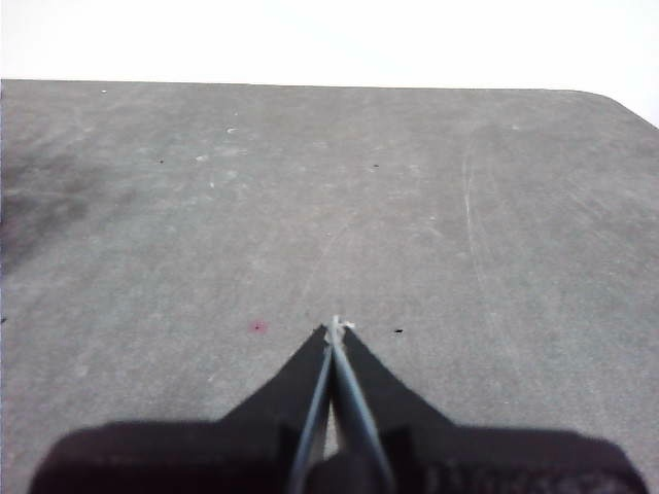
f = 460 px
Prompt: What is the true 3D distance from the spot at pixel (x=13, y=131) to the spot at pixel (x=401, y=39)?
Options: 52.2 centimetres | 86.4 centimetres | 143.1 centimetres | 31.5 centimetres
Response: 52.2 centimetres

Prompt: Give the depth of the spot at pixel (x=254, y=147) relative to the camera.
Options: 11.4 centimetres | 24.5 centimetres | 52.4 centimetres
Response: 52.4 centimetres

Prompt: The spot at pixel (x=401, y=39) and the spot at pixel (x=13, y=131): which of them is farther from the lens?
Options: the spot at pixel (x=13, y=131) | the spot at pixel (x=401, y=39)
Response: the spot at pixel (x=401, y=39)

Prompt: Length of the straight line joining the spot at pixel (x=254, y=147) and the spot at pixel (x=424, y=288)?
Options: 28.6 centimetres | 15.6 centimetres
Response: 28.6 centimetres

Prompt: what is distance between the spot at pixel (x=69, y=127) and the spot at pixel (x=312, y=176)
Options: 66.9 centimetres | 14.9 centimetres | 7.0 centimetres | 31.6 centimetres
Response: 31.6 centimetres

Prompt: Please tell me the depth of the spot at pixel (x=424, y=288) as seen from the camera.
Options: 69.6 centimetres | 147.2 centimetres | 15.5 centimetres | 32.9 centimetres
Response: 32.9 centimetres

